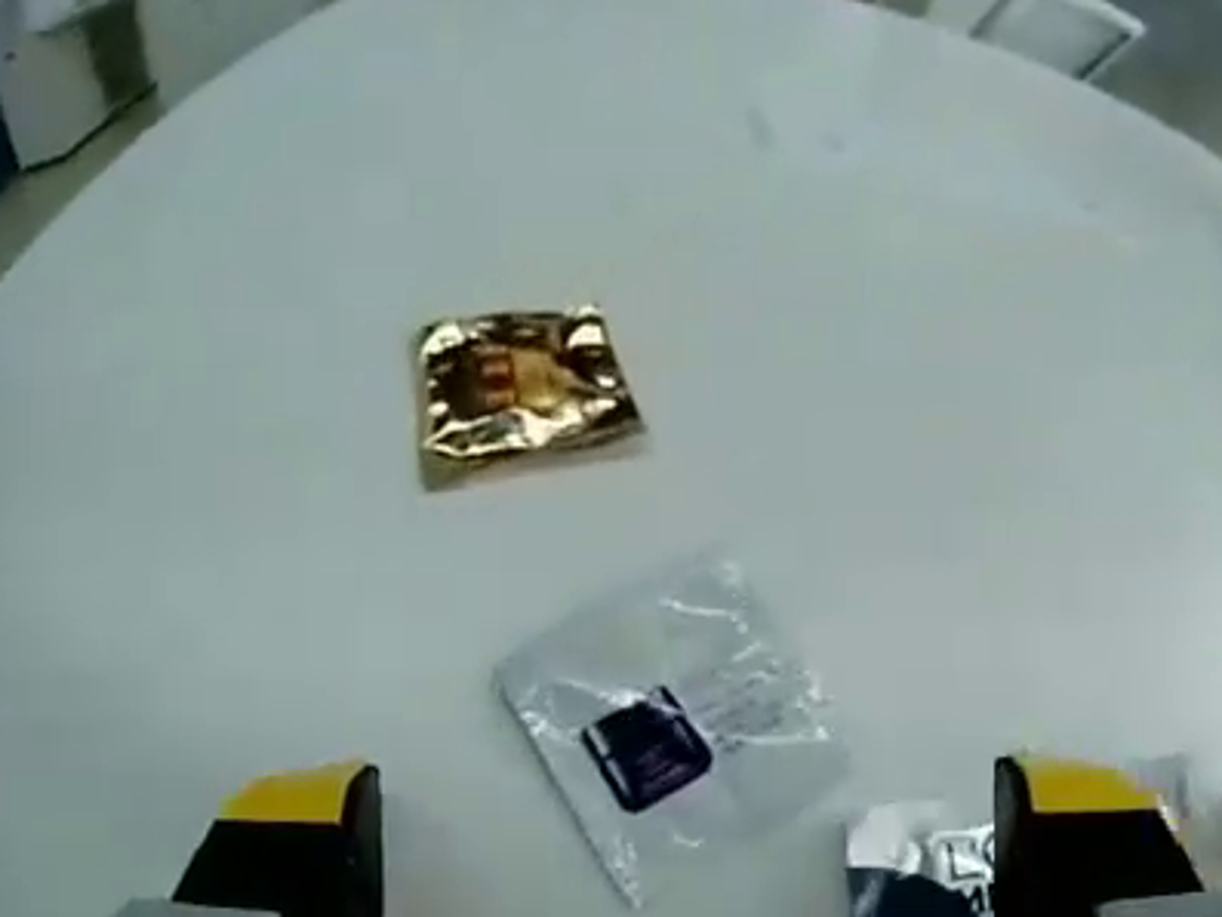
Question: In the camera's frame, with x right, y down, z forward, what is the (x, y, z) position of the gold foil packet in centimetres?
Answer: (-4.2, -3.0, 18.9)

